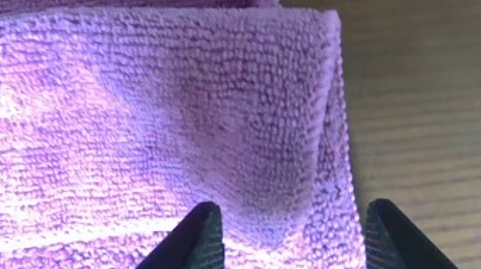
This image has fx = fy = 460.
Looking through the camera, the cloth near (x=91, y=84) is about 10.6 cm away.
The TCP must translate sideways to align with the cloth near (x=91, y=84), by 4.6 cm to the left.
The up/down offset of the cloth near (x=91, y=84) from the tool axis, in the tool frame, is 2.3 cm up.
